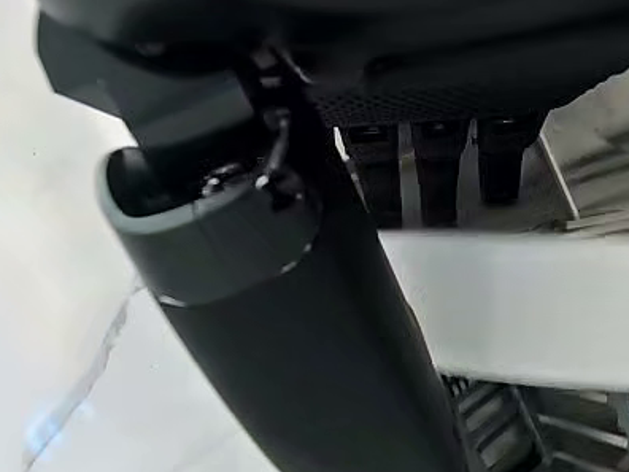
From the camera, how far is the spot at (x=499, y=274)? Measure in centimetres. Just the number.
10.5
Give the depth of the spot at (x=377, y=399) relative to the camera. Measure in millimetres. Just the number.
71
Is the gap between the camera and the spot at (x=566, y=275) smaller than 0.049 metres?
No.
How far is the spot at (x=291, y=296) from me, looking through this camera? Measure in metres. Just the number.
0.061
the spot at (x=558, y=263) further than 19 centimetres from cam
No.
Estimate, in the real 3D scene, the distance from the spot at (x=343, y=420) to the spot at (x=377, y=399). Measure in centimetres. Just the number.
0.6
